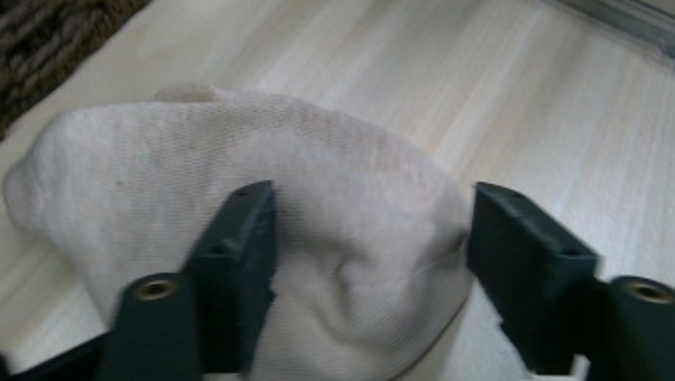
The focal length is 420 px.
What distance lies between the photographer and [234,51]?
0.471 feet

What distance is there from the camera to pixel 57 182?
0.278 feet

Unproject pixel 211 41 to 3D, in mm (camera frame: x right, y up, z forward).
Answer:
(-44, 52, 145)

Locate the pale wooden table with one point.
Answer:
(554,91)

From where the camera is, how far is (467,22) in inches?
6.06

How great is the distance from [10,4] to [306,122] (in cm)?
8.6

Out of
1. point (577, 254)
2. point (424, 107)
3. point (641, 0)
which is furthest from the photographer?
point (641, 0)

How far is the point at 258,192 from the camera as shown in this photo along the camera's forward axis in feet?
0.294

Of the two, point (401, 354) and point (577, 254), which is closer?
point (577, 254)

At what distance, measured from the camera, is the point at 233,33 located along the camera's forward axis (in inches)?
5.78

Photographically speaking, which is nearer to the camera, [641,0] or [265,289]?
[265,289]

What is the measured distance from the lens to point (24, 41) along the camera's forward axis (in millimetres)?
116

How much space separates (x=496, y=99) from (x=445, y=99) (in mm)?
17

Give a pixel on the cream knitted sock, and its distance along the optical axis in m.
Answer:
[314, 275], 0.094 m

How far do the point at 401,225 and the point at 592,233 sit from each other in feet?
0.207

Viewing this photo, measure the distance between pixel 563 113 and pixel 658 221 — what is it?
4.3cm

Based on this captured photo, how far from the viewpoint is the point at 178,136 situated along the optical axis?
0.304ft

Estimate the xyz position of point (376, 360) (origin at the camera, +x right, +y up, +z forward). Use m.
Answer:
(0.009, -0.041, 0.101)

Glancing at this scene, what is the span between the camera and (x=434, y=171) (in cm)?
10.7
